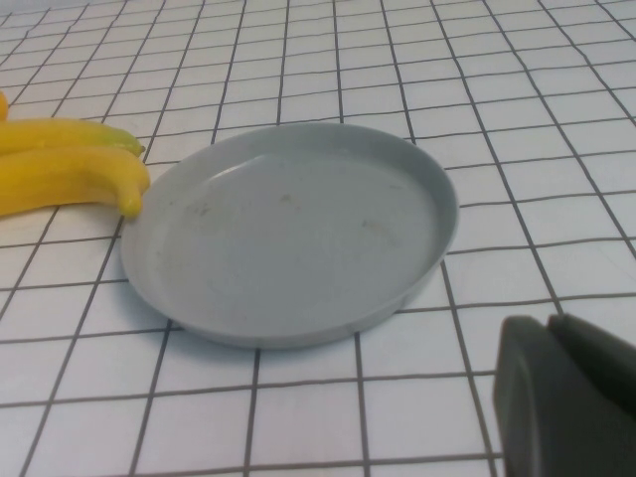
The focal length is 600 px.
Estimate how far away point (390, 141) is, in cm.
39.4
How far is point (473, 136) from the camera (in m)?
0.417
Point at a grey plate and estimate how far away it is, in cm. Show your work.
Location: (249, 329)
Edge pixels: (121, 255), (457, 218)
Size in the image = sqrt((457 - 121)^2 + (255 - 218)^2) = 338 px
Real size ≈ 18.6 cm
Depth = focal length * real size / size in the image = 600 * 18.6 / 338 = 33.0 cm
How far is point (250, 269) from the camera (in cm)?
33.8
